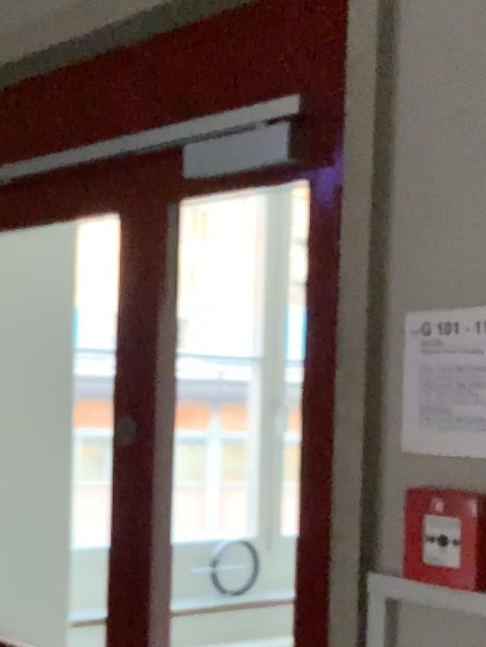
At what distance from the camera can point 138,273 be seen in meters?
2.47

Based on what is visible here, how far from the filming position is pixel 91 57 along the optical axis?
103 inches

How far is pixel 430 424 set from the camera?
1814mm

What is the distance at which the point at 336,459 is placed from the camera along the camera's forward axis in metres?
1.92

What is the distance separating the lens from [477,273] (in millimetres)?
1776

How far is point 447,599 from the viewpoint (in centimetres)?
175

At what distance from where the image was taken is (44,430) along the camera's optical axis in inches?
149

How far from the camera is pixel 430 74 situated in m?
1.87

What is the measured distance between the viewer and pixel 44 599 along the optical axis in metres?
3.77

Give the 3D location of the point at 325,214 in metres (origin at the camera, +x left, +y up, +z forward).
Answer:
(-0.13, 0.17, 1.99)
